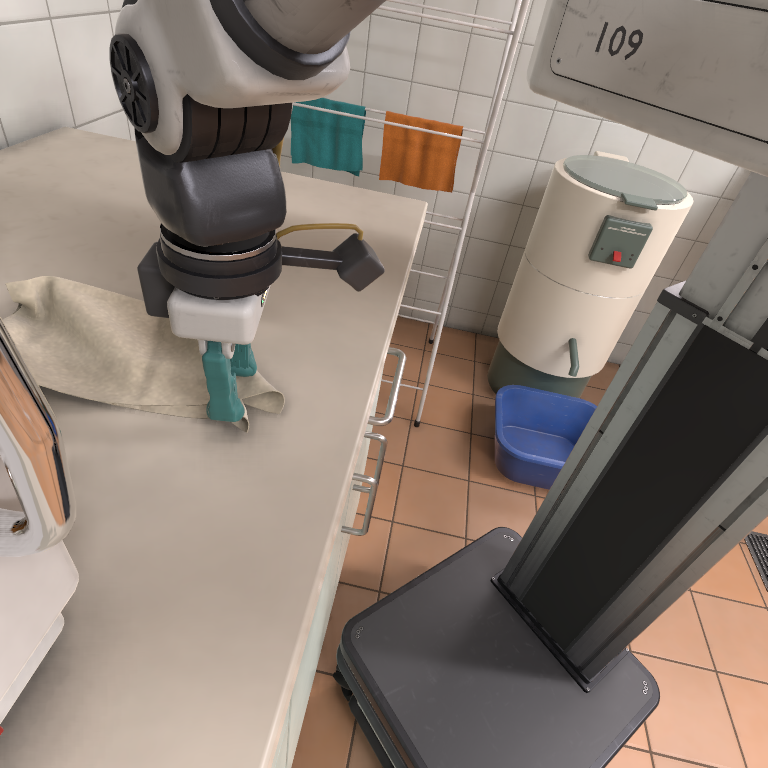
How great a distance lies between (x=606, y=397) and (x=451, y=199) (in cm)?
129.9

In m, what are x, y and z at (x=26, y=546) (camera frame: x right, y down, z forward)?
(-0.090, 0.041, 0.128)

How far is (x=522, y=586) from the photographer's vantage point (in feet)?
3.06

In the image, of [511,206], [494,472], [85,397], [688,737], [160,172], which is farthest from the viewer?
[511,206]

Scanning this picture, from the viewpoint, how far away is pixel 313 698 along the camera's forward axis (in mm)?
1012

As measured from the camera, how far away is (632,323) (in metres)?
1.96

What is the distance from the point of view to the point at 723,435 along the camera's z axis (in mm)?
561

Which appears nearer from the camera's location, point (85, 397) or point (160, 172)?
point (160, 172)

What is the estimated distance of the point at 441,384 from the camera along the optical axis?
5.972 feet

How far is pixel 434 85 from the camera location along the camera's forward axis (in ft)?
5.16

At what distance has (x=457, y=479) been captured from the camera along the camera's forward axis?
149.6 centimetres

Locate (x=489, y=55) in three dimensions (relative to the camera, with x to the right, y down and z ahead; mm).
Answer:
(313, -975, 1500)

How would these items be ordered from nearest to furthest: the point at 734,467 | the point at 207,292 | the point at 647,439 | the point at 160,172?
1. the point at 160,172
2. the point at 207,292
3. the point at 734,467
4. the point at 647,439

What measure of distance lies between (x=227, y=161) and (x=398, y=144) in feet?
4.14

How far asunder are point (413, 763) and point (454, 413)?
1.08 meters

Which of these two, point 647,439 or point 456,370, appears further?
point 456,370

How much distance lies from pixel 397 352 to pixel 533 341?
1013 mm

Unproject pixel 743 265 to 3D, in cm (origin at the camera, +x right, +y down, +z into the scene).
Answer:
(35.7, -11.8, 50.2)

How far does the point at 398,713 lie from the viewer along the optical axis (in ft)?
2.62

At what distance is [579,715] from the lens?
2.730 ft

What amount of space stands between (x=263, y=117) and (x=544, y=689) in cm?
95.0

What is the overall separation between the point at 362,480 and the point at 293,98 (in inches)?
21.58

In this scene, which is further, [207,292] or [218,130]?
[207,292]
